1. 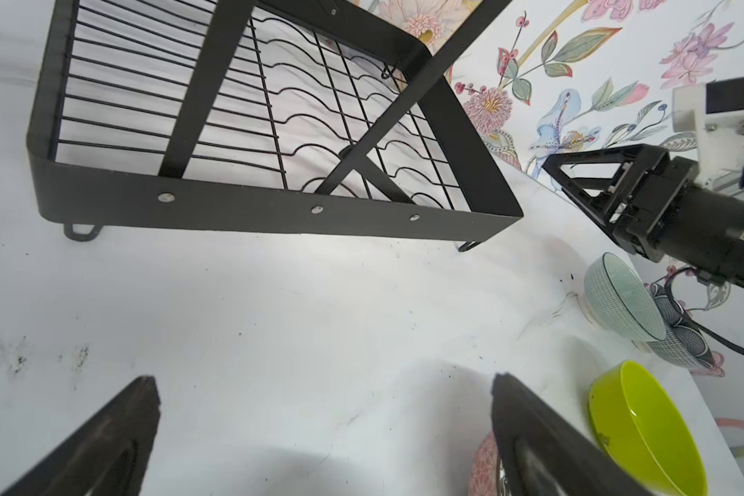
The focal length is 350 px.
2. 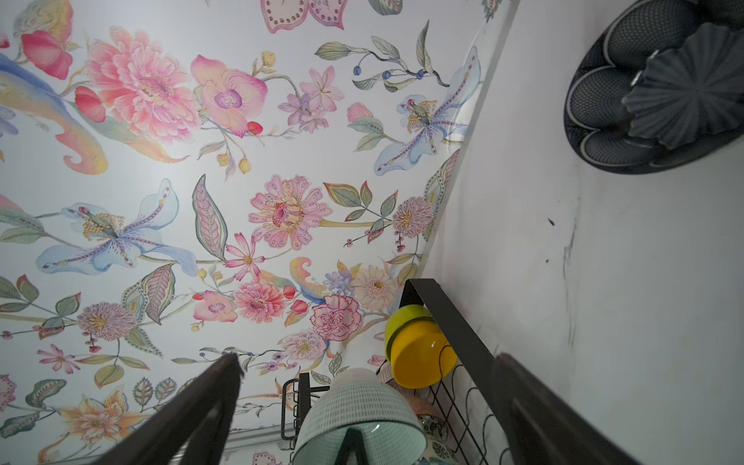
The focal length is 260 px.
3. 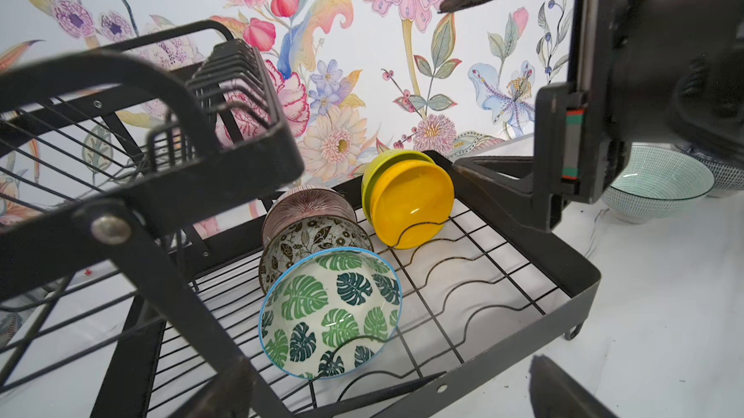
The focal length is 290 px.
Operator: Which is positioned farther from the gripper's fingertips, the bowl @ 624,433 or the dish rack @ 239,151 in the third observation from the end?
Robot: The bowl
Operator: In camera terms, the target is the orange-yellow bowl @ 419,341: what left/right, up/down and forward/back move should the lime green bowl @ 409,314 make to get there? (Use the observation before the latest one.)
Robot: 0.9 centimetres right; 2.6 centimetres down; 3.8 centimetres back
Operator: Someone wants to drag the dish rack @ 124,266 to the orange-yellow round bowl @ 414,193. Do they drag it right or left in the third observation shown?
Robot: Right
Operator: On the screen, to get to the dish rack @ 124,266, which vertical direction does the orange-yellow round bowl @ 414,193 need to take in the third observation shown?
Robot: Down
